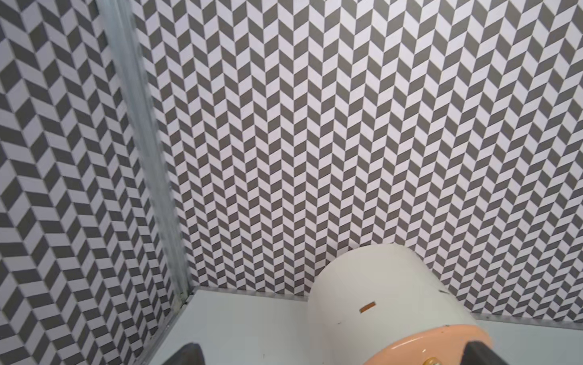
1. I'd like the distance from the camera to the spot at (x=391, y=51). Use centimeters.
Approximately 43.8 centimeters.
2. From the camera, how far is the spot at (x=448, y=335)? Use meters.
Approximately 0.276 meters.
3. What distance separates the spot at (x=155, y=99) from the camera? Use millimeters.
Approximately 539 millimeters.
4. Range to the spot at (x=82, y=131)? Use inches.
Approximately 17.7 inches.
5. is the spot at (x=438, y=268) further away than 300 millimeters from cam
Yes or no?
Yes.
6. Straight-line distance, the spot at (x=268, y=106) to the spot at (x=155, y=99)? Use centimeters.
Approximately 21.3 centimeters.
